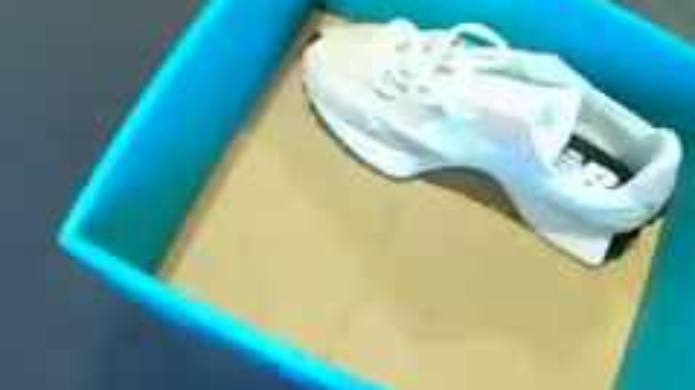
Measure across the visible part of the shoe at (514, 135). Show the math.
Physical span: about 27.8 cm
Opposite edges: (311, 46), (668, 203)
Span in pixels = sqrt((668 - 311)^2 + (203 - 46)^2) = 390 px
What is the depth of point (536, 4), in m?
0.416
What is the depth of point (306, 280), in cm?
44.3
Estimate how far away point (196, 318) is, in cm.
29.6
